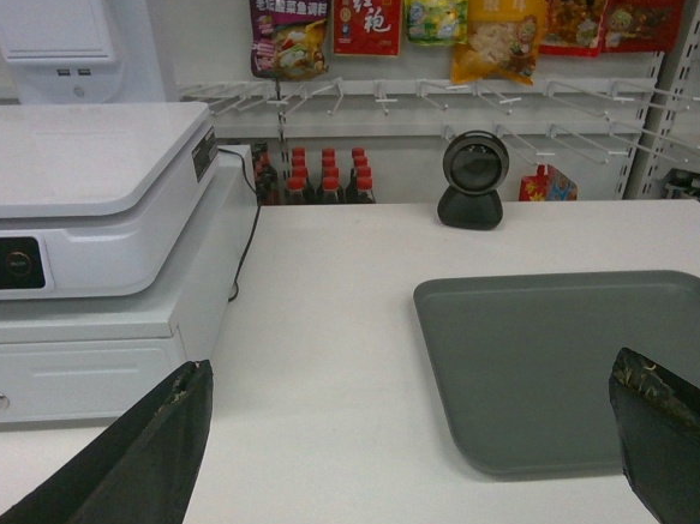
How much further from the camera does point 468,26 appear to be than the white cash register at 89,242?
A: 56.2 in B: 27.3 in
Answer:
B: 27.3 in
